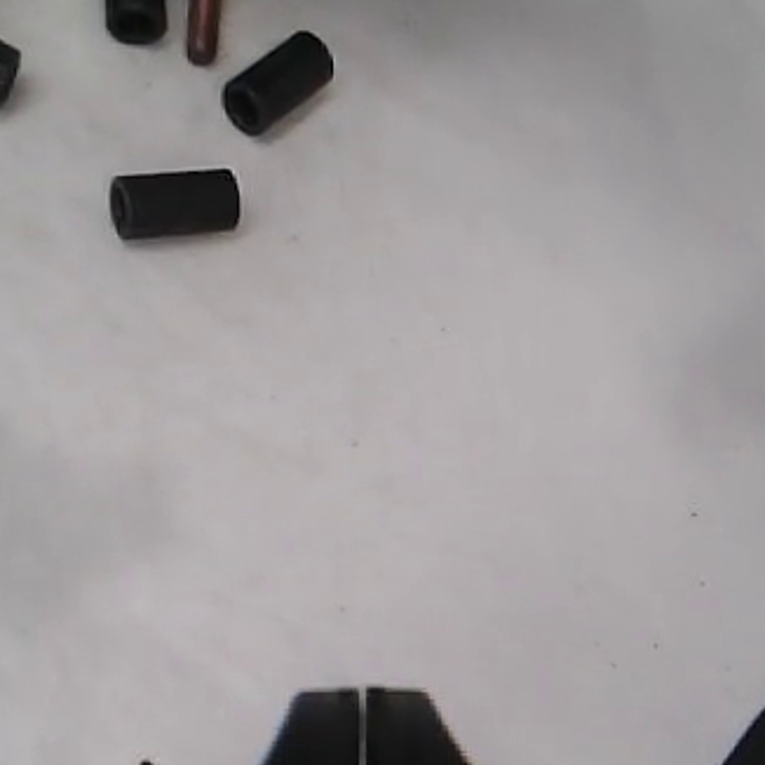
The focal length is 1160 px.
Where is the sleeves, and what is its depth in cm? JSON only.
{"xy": [174, 202], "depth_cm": 32.8}
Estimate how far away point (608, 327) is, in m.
0.395
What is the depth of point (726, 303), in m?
0.418
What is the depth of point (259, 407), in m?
0.338
